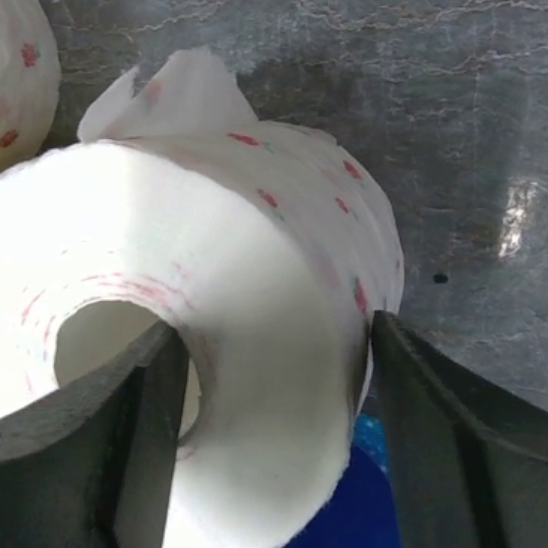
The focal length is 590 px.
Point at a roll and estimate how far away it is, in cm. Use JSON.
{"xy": [249, 234], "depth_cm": 12.1}
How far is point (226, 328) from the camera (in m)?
0.126
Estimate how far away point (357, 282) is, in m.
0.145
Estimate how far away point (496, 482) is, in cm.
6.5
